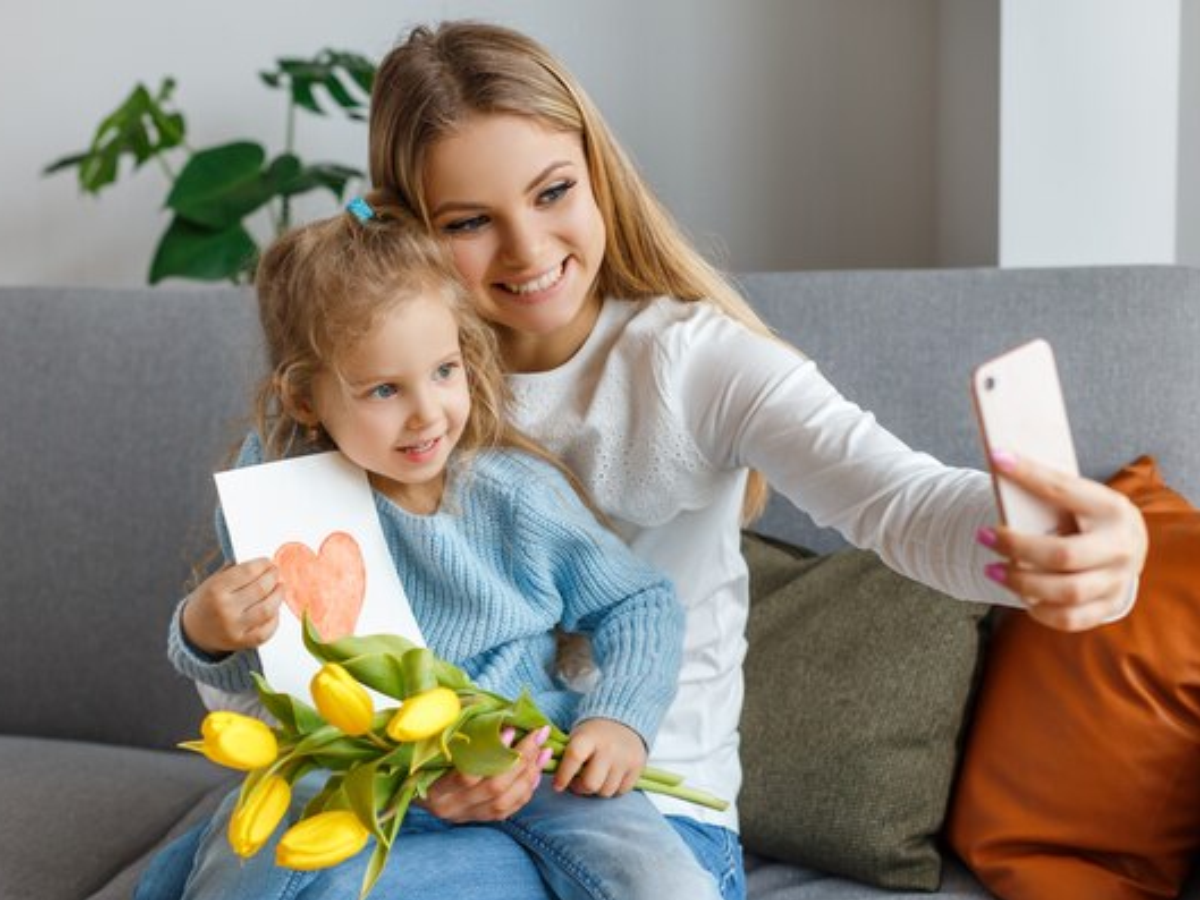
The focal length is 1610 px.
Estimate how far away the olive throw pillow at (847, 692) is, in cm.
156.5
